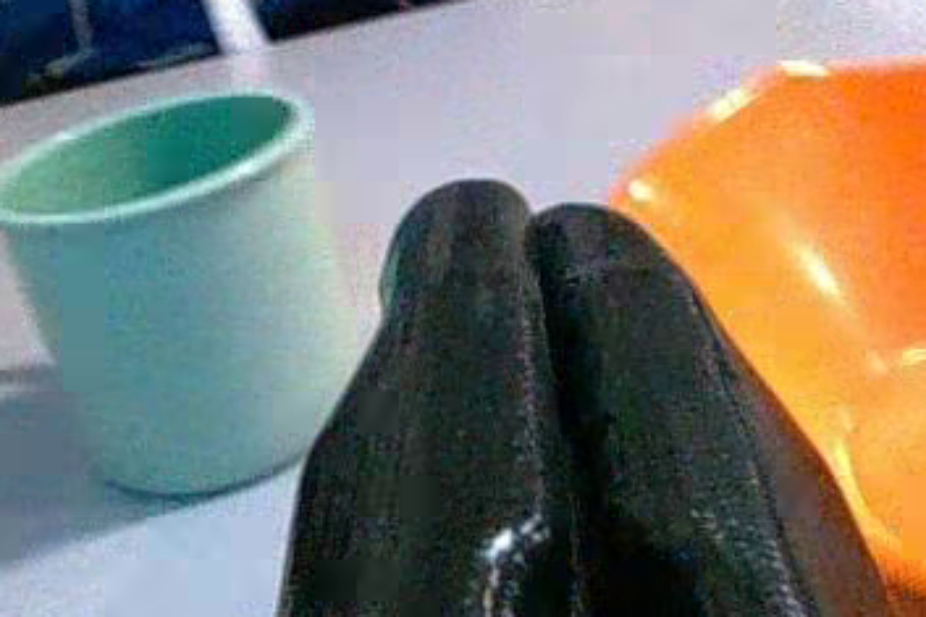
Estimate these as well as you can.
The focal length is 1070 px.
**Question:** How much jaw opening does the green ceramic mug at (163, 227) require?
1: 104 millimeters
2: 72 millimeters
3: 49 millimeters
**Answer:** 2

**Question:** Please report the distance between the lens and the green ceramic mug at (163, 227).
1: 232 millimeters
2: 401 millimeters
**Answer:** 1

